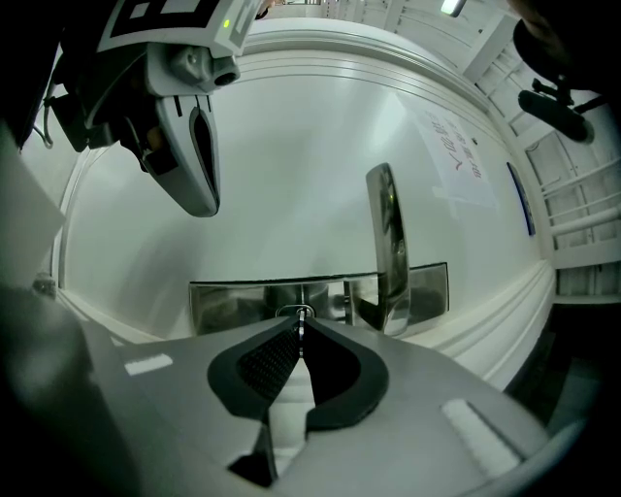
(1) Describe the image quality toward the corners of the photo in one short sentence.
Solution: The corners are dark and vignetted, as with a fisheye lens.
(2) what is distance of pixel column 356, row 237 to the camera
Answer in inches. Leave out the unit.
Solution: 6.4
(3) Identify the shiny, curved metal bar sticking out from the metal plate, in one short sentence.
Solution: It is a metal door handle.
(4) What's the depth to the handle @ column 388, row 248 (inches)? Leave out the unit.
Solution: 3.8
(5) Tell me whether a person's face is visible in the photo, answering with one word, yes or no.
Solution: No
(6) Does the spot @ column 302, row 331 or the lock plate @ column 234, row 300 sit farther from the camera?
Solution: lock plate
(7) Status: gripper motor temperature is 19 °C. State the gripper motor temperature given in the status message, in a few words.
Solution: 19 °C
